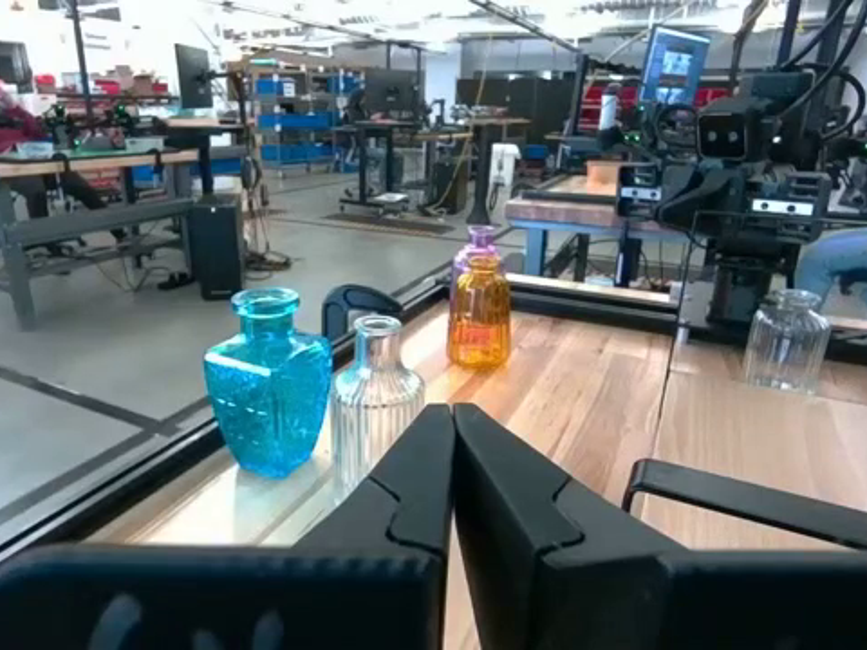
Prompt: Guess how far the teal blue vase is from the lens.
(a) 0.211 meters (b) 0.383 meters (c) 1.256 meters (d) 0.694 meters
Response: b

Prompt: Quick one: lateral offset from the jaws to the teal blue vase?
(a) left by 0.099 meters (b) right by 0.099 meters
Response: a

